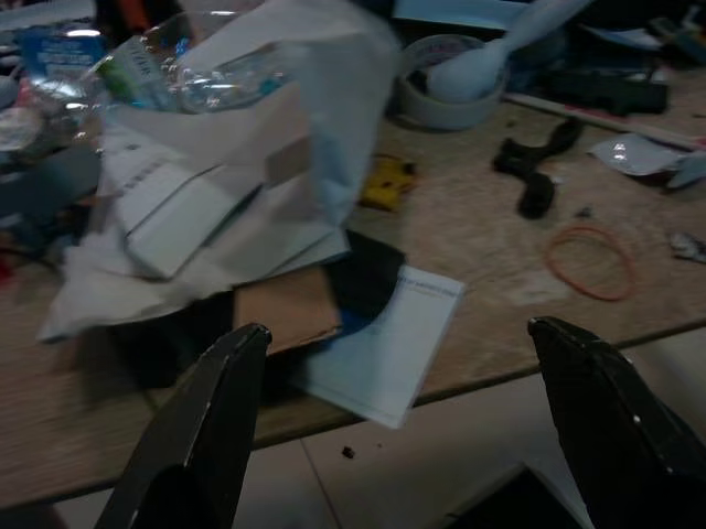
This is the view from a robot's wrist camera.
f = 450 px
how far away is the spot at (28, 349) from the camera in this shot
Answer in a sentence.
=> In this image, the depth of the spot at (28, 349) is roughly 9.9 in.
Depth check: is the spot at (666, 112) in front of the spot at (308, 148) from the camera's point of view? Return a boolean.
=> False
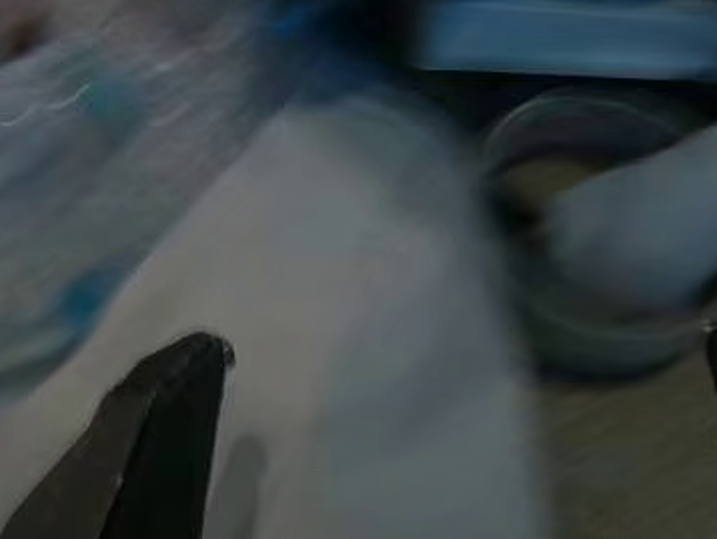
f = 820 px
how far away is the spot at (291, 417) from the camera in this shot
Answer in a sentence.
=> In this image, the depth of the spot at (291, 417) is roughly 5.2 in.
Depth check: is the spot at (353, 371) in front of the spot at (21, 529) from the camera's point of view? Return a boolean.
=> False
